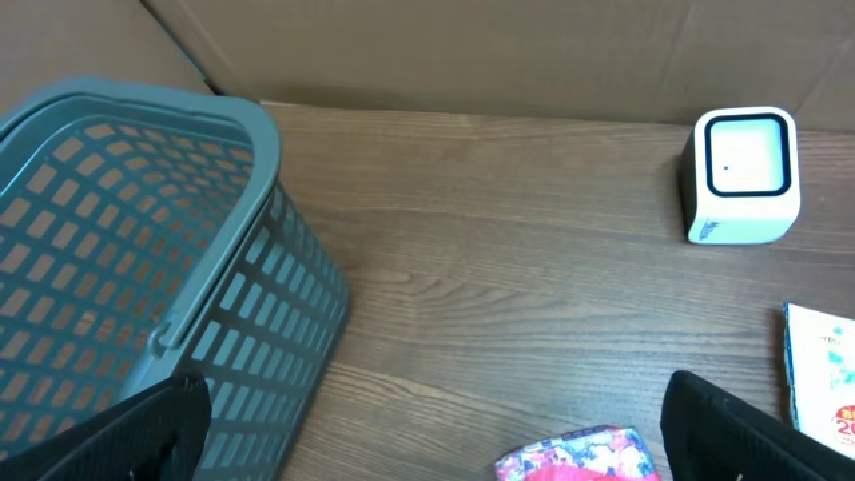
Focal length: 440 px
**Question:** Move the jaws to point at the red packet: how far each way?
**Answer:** 0.146 m right and 0.249 m down

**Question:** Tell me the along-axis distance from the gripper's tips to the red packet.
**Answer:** about 0.177 m

